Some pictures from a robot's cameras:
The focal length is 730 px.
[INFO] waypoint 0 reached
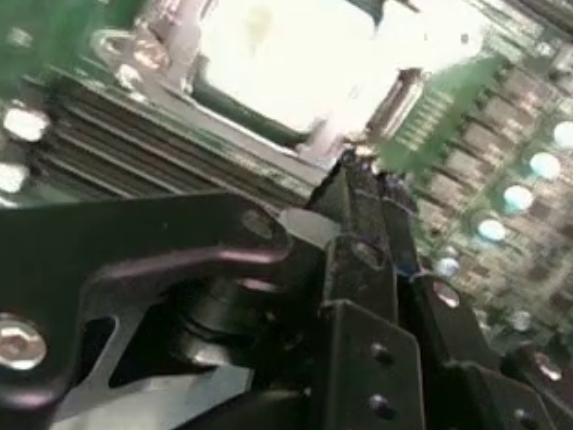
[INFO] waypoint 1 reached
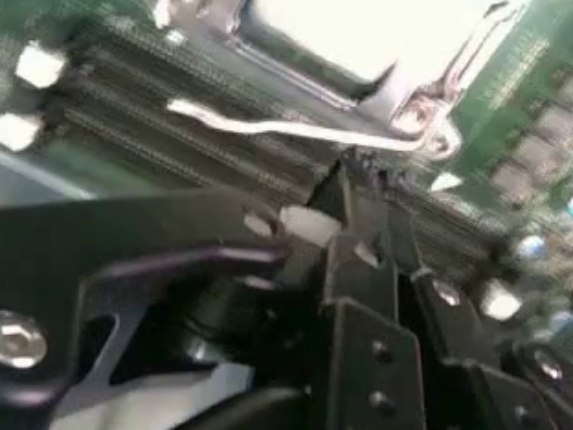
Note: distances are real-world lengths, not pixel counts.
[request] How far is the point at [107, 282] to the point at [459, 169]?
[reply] 5.8 in
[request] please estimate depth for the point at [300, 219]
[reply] 5.1 in
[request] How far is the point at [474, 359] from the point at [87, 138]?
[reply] 5.6 in
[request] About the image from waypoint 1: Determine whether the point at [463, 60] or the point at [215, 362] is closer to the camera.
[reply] the point at [215, 362]
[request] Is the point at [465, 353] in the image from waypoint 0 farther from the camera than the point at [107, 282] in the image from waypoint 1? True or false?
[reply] true
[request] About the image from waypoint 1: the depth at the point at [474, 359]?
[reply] 4.2 in
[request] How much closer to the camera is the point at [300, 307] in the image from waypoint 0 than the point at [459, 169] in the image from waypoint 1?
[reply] 4.0 in
